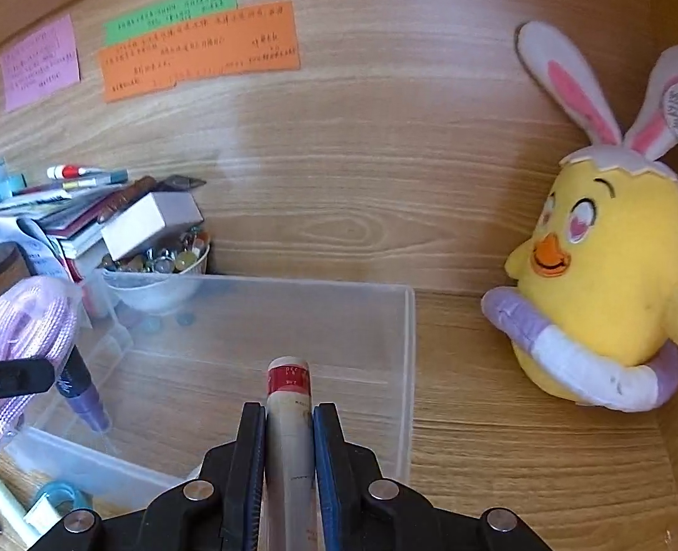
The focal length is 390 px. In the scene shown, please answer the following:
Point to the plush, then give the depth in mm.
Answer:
(611, 282), 180 mm

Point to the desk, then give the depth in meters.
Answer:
(530,470), 0.202 meters

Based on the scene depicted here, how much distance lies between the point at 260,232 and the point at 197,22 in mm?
216

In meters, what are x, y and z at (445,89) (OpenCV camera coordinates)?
(0.090, -0.152, 0.282)

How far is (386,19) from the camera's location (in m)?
0.260

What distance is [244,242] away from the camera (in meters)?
0.383

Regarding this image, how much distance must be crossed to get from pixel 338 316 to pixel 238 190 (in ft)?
0.571

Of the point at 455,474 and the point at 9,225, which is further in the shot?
the point at 9,225

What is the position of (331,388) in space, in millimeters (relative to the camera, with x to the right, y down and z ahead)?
(-5, 81, 270)

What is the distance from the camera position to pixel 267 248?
382mm

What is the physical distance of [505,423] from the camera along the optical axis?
235 millimetres

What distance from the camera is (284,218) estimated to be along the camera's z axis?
1.197ft

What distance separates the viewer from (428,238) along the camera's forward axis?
0.351 m

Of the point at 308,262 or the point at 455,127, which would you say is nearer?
the point at 455,127

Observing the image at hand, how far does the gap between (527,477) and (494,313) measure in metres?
0.110

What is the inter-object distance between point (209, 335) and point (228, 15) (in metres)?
0.278

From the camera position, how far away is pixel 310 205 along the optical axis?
0.354 meters

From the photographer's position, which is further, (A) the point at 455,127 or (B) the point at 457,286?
(B) the point at 457,286

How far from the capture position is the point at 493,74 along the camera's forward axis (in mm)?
265

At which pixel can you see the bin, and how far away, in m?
(292,332), 0.278 m
